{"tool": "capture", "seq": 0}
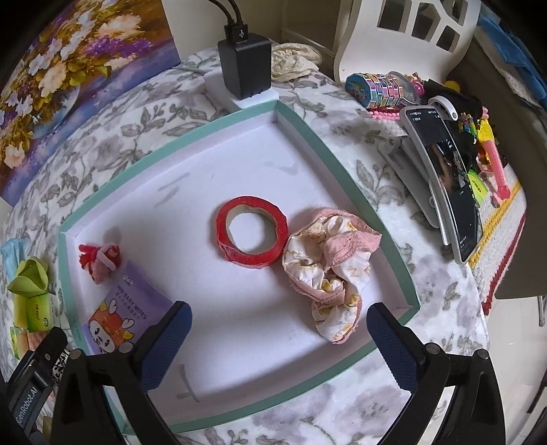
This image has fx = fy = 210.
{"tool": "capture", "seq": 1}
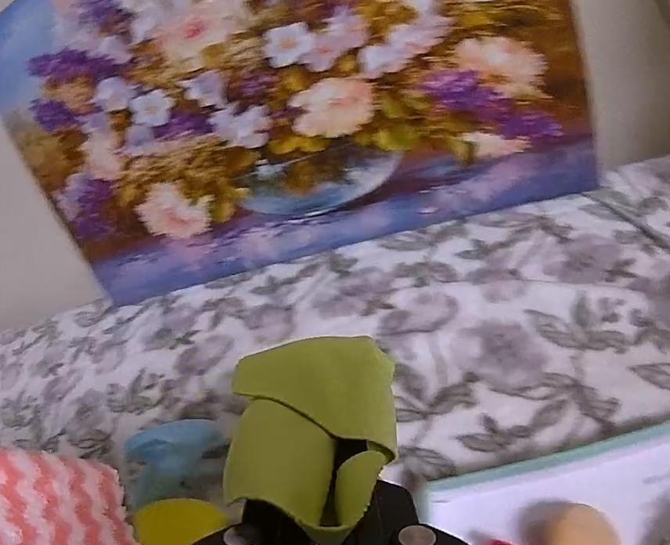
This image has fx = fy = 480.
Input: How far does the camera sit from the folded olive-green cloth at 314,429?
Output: Around 9.3 centimeters.
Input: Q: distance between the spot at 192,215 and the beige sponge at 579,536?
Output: My estimate is 45.2 centimeters.
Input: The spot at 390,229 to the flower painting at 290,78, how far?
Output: I'd say 18.0 centimeters.
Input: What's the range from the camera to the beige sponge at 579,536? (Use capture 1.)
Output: About 20.4 centimeters from the camera.
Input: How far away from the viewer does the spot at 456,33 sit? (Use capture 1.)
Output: Roughly 37.2 centimeters from the viewpoint.
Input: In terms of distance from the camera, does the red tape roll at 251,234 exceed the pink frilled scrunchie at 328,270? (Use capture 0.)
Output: Yep
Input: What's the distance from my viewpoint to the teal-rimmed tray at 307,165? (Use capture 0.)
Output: Close to 18.7 centimeters.
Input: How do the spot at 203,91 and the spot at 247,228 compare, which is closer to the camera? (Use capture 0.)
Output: The spot at 247,228, it seems.
